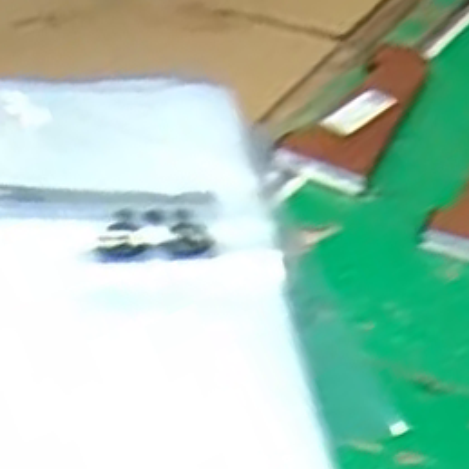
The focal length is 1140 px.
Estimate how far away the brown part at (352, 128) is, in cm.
104.7
